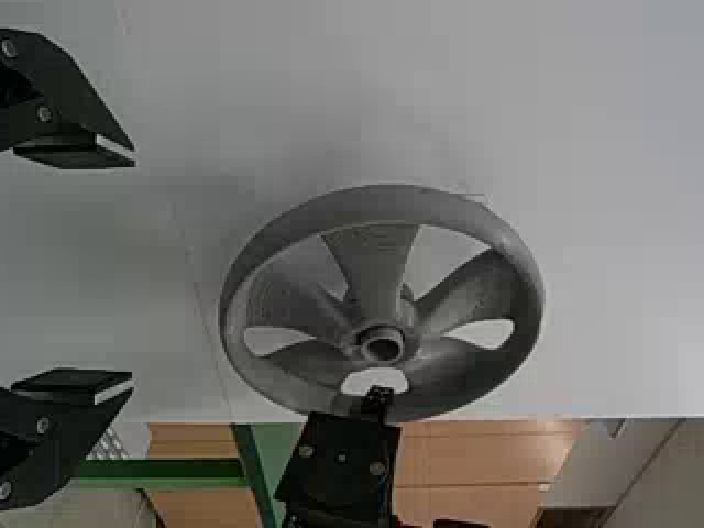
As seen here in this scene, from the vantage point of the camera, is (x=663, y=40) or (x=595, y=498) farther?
(x=595, y=498)

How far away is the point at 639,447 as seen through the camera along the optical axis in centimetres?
184.9

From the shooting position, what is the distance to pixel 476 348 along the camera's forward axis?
0.504m

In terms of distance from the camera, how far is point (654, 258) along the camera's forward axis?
51.6cm

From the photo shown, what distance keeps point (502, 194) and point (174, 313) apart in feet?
1.252

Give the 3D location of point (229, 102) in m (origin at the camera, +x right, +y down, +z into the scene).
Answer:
(-0.106, -0.139, 0.405)

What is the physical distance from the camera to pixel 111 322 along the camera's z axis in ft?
1.804

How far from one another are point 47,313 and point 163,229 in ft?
0.656

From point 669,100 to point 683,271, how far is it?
8.08 inches

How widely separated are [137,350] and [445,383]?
0.375 meters

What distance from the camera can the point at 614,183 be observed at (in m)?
0.462

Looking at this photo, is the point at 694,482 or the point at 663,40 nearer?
the point at 663,40

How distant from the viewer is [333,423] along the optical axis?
1.338 ft

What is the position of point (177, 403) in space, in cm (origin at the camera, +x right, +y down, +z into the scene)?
(-24.4, 19.5, 65.0)

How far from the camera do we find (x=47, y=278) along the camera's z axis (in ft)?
1.672

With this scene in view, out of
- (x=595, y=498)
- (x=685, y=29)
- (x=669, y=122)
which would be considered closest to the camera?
(x=685, y=29)

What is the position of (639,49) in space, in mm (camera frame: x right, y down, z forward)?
(232, -174, 393)

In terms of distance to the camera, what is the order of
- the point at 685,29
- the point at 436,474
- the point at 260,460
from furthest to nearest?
1. the point at 436,474
2. the point at 260,460
3. the point at 685,29

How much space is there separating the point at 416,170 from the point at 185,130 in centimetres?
21.3

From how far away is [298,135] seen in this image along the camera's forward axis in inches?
16.68

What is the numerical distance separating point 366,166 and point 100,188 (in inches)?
10.13

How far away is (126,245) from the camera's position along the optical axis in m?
0.486

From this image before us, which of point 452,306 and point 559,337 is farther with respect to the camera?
point 559,337
